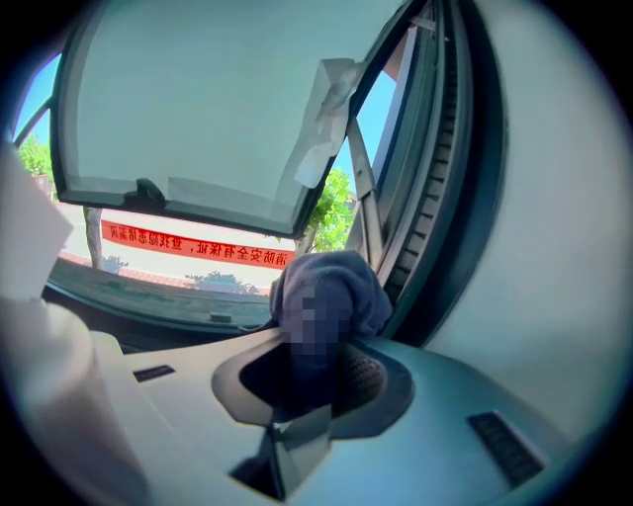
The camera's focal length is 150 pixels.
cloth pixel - <331, 288>
